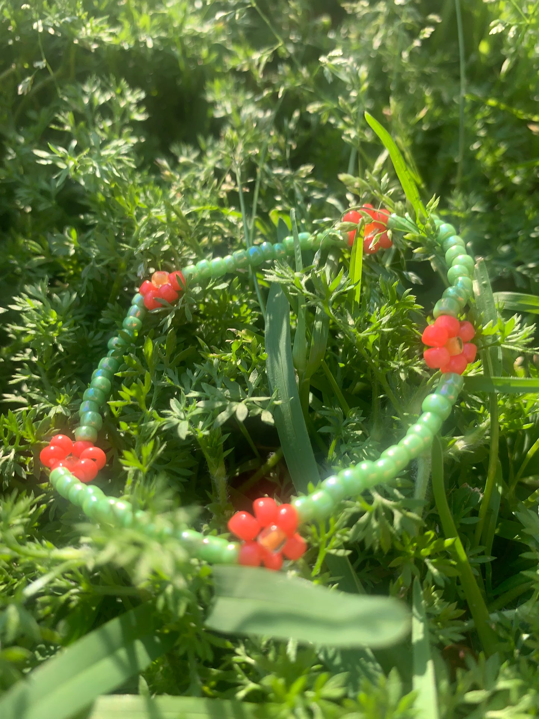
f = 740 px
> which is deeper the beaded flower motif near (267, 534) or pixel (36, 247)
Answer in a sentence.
Seen from the camera, of the beaded flower motif near (267, 534) and pixel (36, 247) the further one is pixel (36, 247).
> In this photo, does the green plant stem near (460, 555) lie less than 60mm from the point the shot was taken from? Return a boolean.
false
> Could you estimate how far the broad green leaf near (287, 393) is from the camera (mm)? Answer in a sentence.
The broad green leaf near (287, 393) appears at a camera distance of 105mm.
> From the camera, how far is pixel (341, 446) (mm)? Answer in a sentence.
Pixel (341, 446) is at a depth of 100mm.
